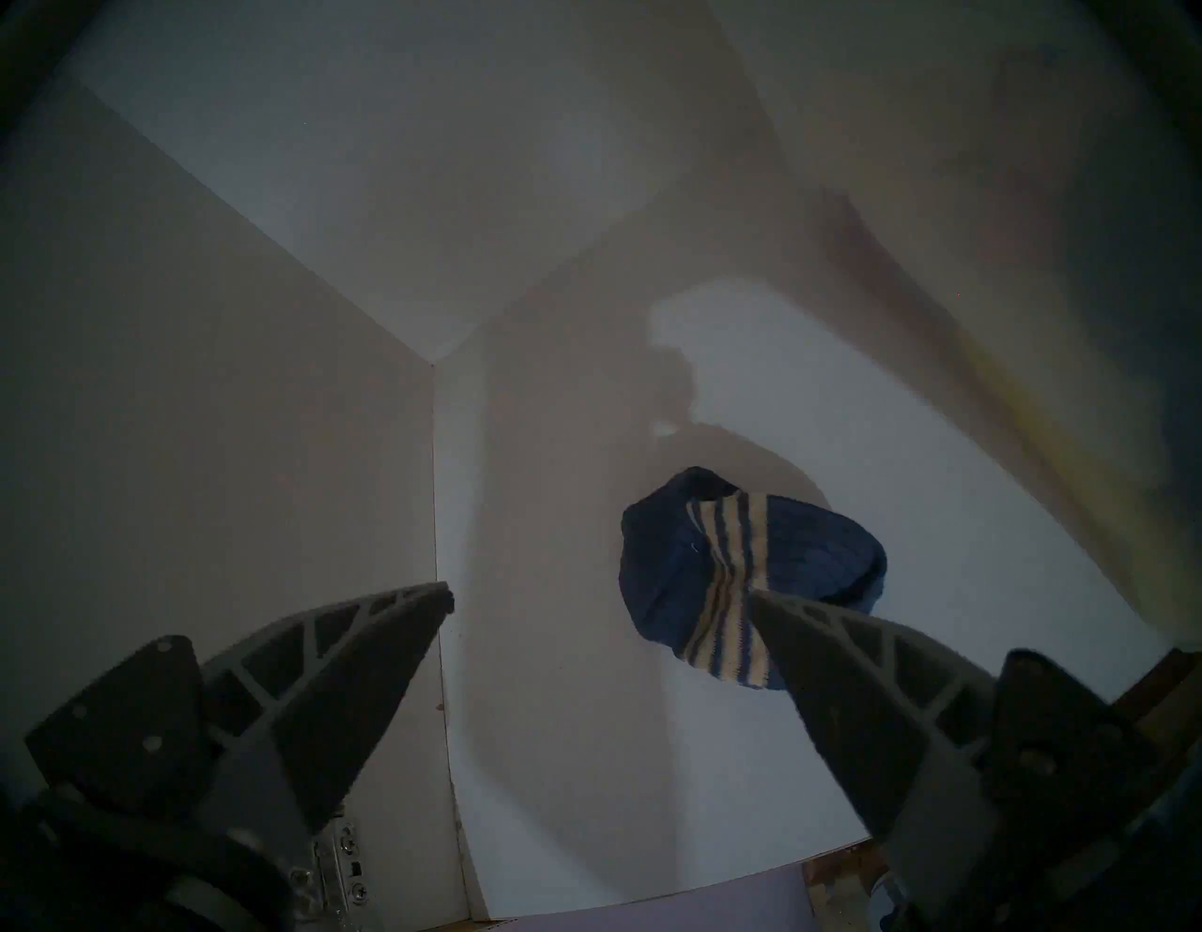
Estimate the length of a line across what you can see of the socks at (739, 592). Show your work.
Actual span ≈ 8.3 cm
Opposite edges: (711, 676), (772, 495)
Apparent span = √((772 − 711)² + (676 − 495)²) = 191 px
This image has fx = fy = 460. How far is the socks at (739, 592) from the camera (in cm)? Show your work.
Depth = focal length × actual span ÷ apparent span = 460 × 8.3 ÷ 191 = 20.0 cm
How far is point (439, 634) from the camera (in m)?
0.35
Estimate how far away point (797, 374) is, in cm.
27.6
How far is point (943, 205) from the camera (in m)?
0.19
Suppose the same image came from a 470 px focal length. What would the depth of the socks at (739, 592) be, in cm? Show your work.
Depth = focal length × actual span ÷ apparent span = 470 × 8.3 ÷ 191 = 20.4 cm
